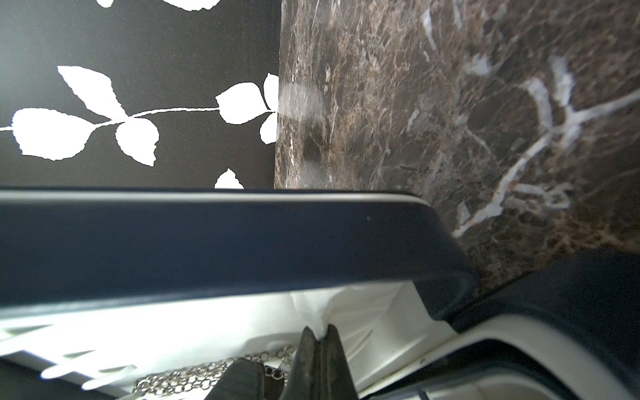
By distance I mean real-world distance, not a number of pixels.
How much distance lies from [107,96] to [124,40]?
0.281 ft

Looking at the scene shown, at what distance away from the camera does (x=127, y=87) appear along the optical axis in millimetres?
350

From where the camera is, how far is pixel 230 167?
519 mm

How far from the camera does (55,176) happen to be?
38.5 centimetres

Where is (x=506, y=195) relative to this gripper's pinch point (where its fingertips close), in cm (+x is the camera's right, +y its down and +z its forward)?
(9.7, -5.6, 2.0)

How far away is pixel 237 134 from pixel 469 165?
446 mm

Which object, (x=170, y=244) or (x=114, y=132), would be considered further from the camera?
(x=114, y=132)

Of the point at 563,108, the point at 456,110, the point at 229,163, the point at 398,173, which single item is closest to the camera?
the point at 563,108

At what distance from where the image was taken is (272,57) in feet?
1.325

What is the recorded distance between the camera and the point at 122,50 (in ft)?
1.053

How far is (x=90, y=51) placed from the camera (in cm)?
30.8

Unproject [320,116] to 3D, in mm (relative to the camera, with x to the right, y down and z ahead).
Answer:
(5, -103, 279)

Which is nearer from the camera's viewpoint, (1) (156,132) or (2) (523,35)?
(2) (523,35)

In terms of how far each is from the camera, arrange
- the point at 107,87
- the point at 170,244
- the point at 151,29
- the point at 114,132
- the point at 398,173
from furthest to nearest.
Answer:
the point at 114,132 > the point at 107,87 > the point at 151,29 > the point at 398,173 > the point at 170,244

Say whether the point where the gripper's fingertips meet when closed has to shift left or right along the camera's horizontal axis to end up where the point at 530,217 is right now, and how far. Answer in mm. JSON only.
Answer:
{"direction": "right", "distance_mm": 102}

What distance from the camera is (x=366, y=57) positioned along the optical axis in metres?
0.190

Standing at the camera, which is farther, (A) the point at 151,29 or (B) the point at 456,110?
(A) the point at 151,29

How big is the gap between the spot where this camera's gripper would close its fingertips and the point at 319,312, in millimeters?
19

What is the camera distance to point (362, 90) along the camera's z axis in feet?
0.656

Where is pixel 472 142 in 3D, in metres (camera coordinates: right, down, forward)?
(0.087, -0.033, 0.125)

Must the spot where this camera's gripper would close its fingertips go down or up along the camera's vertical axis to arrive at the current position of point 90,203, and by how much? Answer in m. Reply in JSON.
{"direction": "up", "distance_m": 0.051}

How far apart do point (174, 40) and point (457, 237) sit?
43.9 cm

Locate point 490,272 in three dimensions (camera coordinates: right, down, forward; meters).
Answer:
(0.099, 0.036, 0.128)

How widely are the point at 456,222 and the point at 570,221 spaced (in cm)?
5.0

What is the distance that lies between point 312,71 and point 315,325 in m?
0.278

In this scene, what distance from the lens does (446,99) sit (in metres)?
0.134

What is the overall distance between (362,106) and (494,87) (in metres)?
0.109
